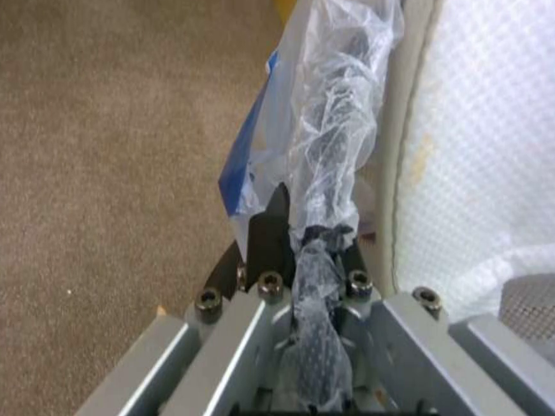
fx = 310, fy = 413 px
Input: For this image, is the camera closer to point <65, 193> or not, when compared with point <197, 81>?
[A] No
[B] Yes
Output: [B]
Input: For this image, is point <122, 81> less than 100 cm away from the camera?
[A] No
[B] Yes
Output: [B]
Input: the depth at point <187, 200>?
[A] 26 cm
[B] 170 cm
[C] 91 cm
[D] 49 cm
Output: [D]
